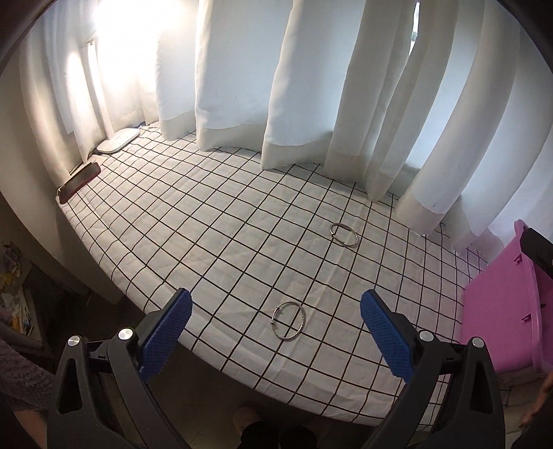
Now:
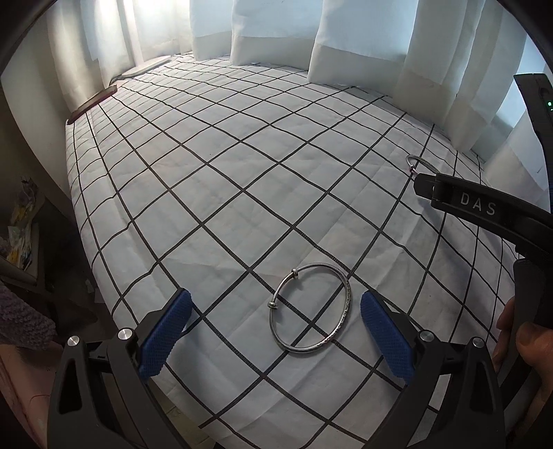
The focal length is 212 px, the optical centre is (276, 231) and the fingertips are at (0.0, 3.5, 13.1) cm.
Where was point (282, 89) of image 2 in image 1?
[245, 182]
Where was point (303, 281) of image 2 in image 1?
[282, 310]
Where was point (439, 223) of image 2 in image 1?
[350, 265]
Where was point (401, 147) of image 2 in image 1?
[326, 219]
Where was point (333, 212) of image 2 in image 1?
[289, 275]
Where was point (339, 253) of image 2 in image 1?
[295, 295]
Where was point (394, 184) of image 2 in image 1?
[321, 250]
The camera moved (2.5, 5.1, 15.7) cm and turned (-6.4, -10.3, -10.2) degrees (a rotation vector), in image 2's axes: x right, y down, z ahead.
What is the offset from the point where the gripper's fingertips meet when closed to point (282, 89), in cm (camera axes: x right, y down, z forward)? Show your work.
Same point in image 1: (245, 182)
Lens distortion: too large to triangulate
Estimated depth: about 24.3 cm
Right of the camera: about 0.8 cm
Down from the camera: about -19.4 cm
From the fingertips = (right, down, depth) - fingertips = (0.8, -19.4, 24.3) - (0.0, 3.5, 13.1) = (0.8, -22.9, 11.2) cm
Between the fingers? no
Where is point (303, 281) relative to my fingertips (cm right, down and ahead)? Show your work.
Same point in image 1: (282, 310)
Lens distortion: small
Corrected for the turn = (282, 310) rotated by (6.4, 10.3, 10.2) degrees = (308, 288)
Shift in y = 288 - 281 = 7 px, too small to triangulate
Estimated depth: about 11.8 cm
Right of the camera = (x - centre x) * depth / focal length = (303 - 276) * 11.8 / 212 = 1.5 cm
Down from the camera = (y - centre y) * depth / focal length = (281 - 231) * 11.8 / 212 = 2.8 cm
From the fingertips = (right, down, depth) - fingertips = (1.5, 2.8, 11.8) - (0.0, 3.5, 13.1) = (1.5, -0.7, -1.3) cm
Between the fingers? yes
